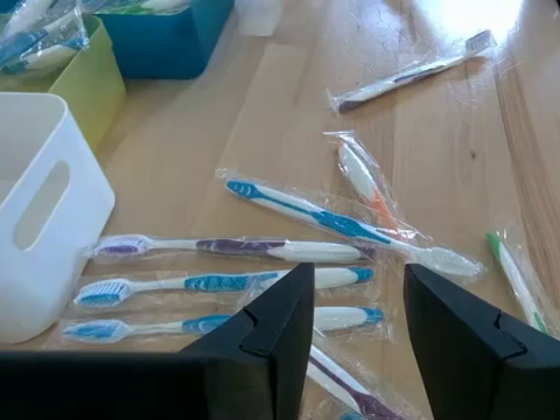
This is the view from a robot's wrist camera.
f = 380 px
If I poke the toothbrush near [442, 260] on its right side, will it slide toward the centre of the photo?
yes

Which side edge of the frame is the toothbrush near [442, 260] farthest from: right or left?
left

